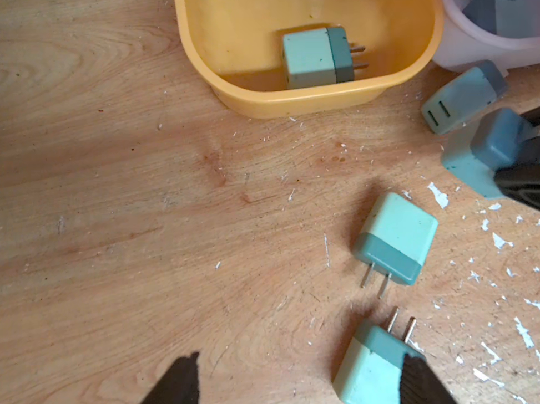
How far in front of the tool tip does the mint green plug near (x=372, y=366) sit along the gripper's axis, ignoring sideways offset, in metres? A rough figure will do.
About 0.08 meters.

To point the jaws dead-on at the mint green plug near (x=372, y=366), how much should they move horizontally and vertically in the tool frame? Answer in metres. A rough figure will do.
Right by 0.05 meters and down by 0.11 meters.

